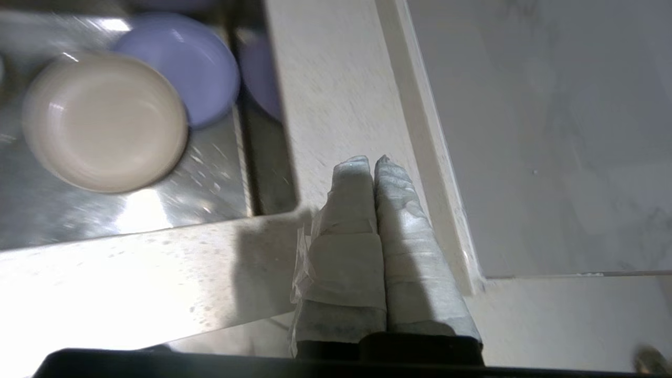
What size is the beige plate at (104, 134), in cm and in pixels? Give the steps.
True span ≈ 21.8 cm
Edge pixels: (103, 191), (106, 53)
Span in the image = √((106 - 103)² + (191 - 53)²) = 138 px
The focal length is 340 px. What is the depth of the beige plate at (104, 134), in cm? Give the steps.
Distance from the camera = focal length × true span / span in the image = 340 × 21.8 / 138 = 53.7 cm
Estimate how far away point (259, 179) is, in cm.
58.0
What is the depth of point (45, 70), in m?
0.532
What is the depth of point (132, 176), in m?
0.519
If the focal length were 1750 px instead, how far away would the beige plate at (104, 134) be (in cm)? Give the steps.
Distance from the camera = focal length × true span / span in the image = 1750 × 21.8 / 138 = 276.4 cm
